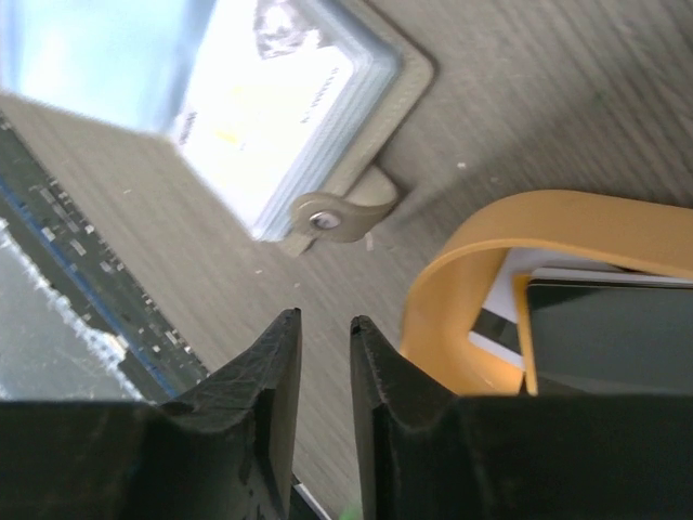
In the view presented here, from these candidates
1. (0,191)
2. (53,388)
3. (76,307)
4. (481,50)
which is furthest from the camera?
(53,388)

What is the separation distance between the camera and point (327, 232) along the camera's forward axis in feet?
0.544

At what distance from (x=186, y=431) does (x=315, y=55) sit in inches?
5.31

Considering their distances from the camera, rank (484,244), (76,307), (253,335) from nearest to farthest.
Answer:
(484,244) → (253,335) → (76,307)

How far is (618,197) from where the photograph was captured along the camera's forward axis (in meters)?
0.138

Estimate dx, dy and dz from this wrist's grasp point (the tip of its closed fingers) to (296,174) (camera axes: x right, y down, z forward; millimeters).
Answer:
(-12, -52, 26)

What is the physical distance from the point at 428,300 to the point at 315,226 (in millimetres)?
47

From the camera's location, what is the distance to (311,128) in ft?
0.534

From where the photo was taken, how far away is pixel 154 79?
182mm

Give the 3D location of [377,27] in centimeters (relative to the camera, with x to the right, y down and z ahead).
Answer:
(1.0, -7.3, 14.8)

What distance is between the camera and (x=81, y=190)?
11.09 inches

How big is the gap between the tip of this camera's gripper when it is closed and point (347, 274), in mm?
60

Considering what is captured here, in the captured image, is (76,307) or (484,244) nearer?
(484,244)

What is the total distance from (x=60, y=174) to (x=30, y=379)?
0.355m

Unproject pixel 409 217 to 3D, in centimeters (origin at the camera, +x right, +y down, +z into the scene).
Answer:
(2.4, -1.6, 17.6)

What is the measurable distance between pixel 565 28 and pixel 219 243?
0.582ft

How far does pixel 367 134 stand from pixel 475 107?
3.8 cm

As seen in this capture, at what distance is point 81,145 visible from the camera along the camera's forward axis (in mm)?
259

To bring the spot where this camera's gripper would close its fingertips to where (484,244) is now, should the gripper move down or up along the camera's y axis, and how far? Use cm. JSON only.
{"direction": "up", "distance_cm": 2.4}

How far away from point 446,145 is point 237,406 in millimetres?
114

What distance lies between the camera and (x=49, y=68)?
0.171 meters

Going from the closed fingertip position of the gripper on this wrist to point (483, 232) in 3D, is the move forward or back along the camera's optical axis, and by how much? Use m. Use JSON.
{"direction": "back", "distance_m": 0.026}

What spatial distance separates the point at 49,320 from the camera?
0.402 m

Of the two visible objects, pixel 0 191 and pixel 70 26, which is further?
pixel 0 191

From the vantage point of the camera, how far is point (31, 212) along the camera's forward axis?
0.326 metres

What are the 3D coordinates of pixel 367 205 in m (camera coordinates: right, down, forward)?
(0.007, -0.019, 0.164)

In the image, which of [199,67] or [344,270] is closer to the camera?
[199,67]
